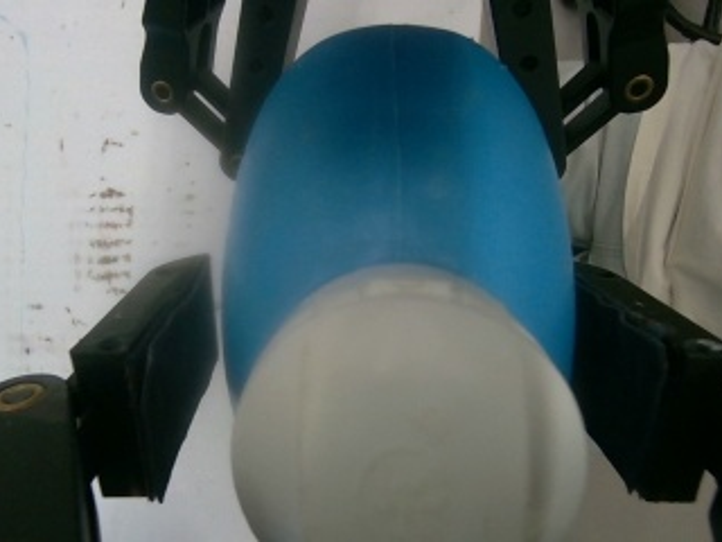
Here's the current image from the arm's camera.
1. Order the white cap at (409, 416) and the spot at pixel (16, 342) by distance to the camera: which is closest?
the white cap at (409, 416)
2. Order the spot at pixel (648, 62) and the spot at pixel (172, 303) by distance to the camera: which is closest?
the spot at pixel (648, 62)
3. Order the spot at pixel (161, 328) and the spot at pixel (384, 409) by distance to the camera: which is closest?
the spot at pixel (384, 409)
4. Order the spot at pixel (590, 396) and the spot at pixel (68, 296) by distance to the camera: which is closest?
the spot at pixel (590, 396)
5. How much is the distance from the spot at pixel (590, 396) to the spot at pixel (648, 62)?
6.6 cm
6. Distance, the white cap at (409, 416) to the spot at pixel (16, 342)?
36.8 cm
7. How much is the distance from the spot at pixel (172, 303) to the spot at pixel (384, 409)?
6.6 cm
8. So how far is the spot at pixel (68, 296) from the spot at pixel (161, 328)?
28.3 cm
